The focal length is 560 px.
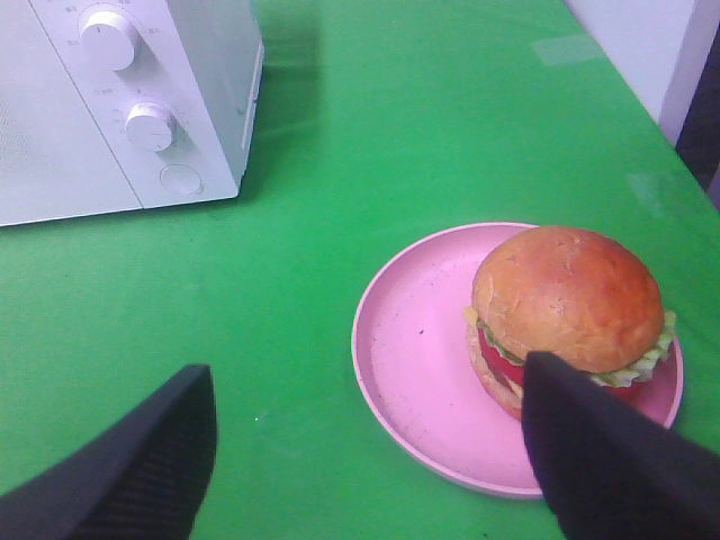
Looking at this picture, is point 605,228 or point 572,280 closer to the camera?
point 572,280

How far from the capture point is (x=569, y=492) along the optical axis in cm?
9.9

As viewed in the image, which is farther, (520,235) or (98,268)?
(98,268)

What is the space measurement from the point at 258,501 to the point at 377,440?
0.083 meters

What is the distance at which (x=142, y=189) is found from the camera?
1.686 feet

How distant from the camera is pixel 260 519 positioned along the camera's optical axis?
347 millimetres

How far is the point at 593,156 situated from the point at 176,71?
1.251 ft

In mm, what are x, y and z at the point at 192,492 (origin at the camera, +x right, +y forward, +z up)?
(-33, 112, -48)

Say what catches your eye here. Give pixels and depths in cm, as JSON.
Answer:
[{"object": "burger", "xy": [568, 305], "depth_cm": 30.3}]

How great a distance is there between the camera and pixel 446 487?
0.347m

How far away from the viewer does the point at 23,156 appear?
0.483m

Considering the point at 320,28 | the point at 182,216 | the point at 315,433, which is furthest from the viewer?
the point at 320,28

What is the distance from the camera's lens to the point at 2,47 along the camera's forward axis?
410 millimetres

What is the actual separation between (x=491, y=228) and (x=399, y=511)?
0.727ft

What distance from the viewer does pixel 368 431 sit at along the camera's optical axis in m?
0.377

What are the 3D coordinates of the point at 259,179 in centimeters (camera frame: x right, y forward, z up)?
(-10.2, 56.7, 7.1)

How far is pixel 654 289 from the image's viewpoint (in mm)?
310

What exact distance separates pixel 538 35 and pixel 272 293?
0.481 m
